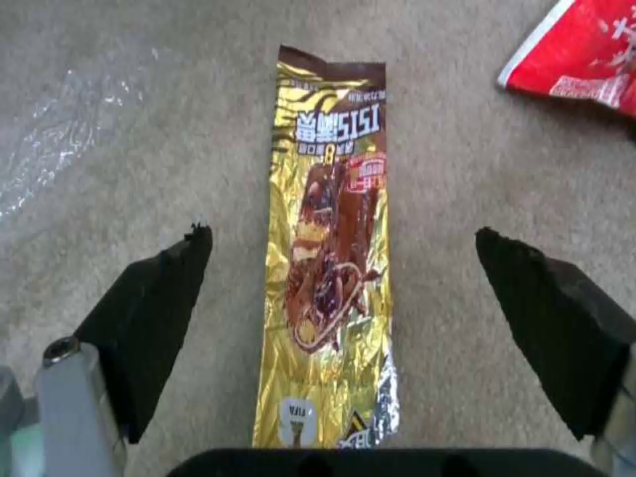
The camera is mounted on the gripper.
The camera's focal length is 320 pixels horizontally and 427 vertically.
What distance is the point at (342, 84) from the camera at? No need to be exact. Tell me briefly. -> Around 22 centimetres.
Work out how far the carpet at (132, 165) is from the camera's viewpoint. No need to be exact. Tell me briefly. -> Depth: 21 centimetres.
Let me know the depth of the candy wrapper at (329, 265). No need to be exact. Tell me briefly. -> The depth is 18 centimetres.
